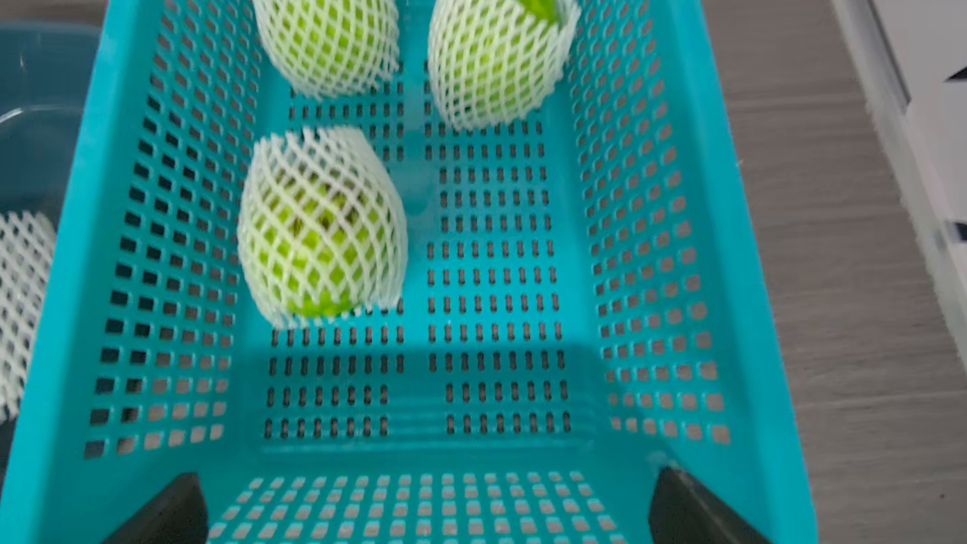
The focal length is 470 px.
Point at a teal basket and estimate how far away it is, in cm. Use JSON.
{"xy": [430, 452], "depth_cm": 24.6}
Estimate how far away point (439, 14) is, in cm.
26.3
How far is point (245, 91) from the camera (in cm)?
28.6
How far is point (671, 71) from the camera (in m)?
0.201
